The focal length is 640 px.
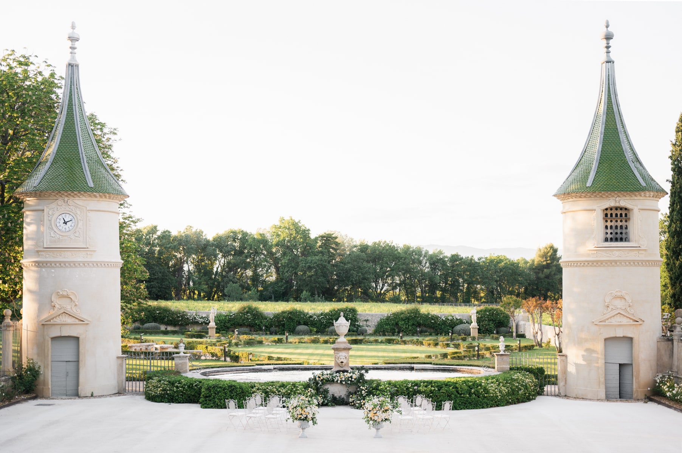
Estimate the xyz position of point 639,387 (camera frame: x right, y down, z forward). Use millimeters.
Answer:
(11172, 6057, 23891)

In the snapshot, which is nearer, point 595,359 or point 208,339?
point 595,359

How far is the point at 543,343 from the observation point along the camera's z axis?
163 feet

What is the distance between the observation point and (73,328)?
2431 centimetres

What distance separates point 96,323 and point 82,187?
532cm

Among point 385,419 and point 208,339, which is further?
point 208,339

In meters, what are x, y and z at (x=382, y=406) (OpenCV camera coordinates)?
(1.14, 4.91, 17.36)

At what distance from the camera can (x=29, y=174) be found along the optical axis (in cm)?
2612

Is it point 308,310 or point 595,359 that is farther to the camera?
point 308,310

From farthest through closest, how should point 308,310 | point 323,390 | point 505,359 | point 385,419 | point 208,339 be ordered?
point 308,310 → point 208,339 → point 505,359 → point 323,390 → point 385,419

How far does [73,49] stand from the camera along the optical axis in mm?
27094

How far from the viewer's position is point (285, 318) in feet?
191

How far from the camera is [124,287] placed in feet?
109

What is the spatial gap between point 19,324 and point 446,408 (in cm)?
1674

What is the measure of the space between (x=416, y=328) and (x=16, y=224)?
36.7 metres

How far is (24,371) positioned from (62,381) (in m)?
1.43

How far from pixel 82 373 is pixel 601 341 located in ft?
64.6

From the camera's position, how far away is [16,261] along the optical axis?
100ft

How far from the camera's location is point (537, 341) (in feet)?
157

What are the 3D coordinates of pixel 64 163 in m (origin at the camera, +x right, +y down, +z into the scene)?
(-10.99, -2.51, 25.30)

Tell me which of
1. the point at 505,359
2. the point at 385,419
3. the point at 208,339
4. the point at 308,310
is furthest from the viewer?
the point at 308,310

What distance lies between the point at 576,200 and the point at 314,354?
21357 mm

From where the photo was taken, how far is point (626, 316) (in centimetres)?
2392
